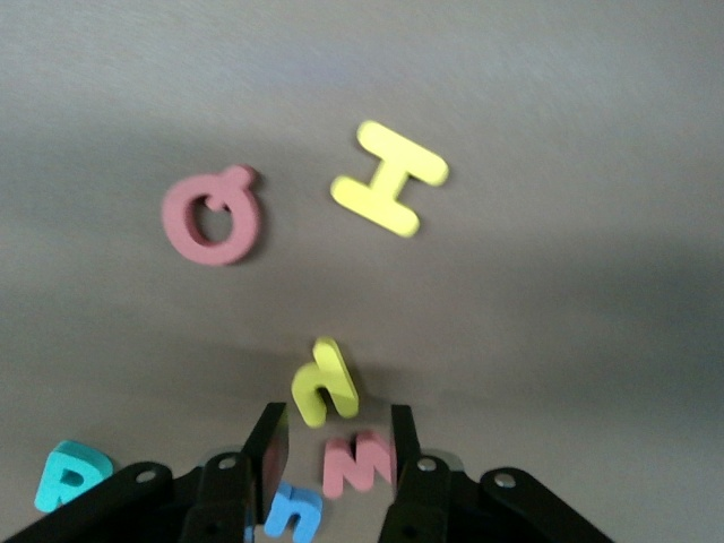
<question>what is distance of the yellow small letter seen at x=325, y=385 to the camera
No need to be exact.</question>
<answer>Roughly 7 in.</answer>
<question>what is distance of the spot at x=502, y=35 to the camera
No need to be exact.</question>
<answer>Roughly 6 in.</answer>
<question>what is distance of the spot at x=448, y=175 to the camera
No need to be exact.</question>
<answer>Roughly 6 in.</answer>
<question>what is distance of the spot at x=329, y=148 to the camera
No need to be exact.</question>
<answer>Roughly 6 in.</answer>
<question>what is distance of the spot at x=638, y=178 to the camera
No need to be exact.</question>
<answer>Roughly 6 in.</answer>
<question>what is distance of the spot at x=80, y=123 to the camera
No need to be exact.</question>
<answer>Roughly 6 in.</answer>
